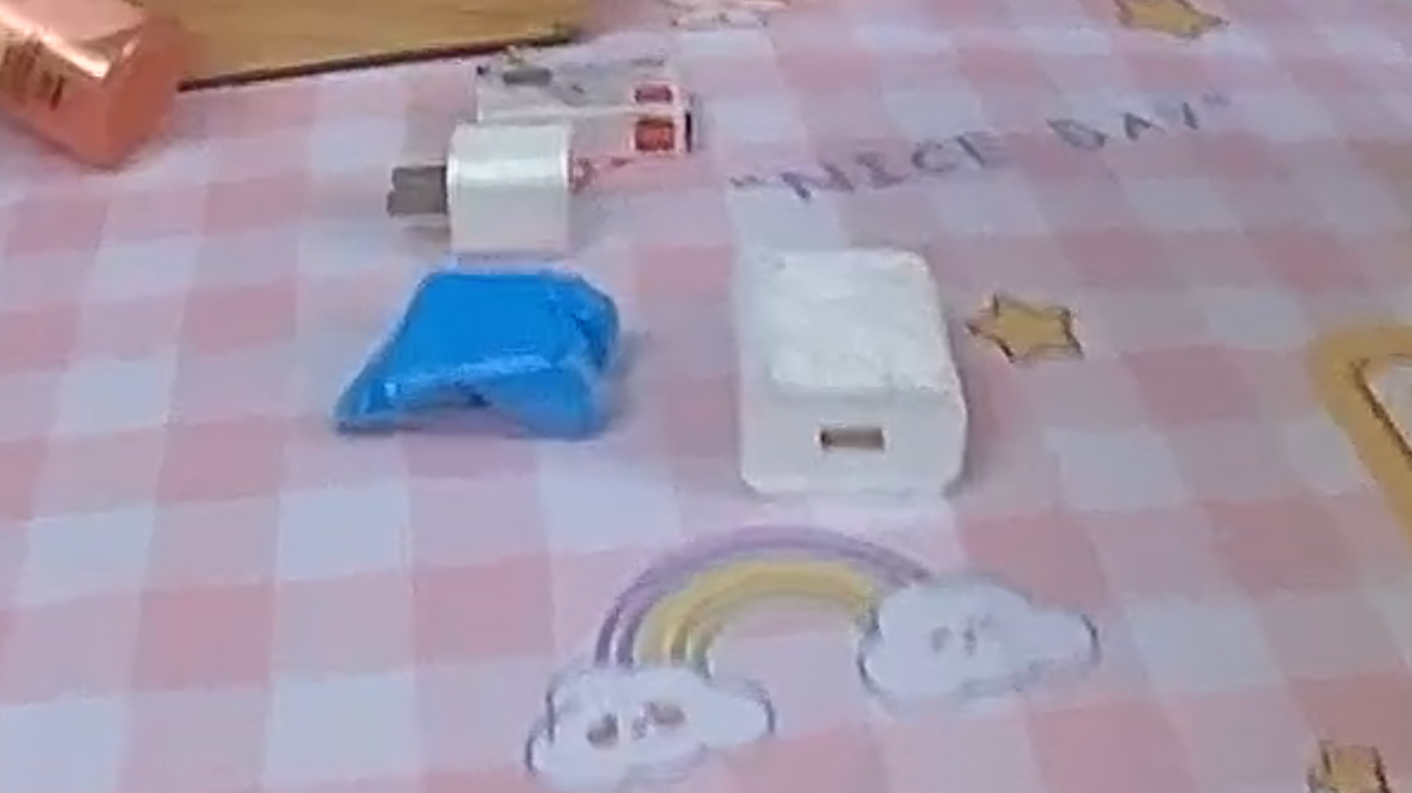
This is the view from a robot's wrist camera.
### Find a small white plug. Give the pixel, then the depth in m.
column 500, row 187, 0.395 m

### What's the minimum gripper opening that fits around the white power adapter at pixel column 844, row 369? (Unit: m)
0.044

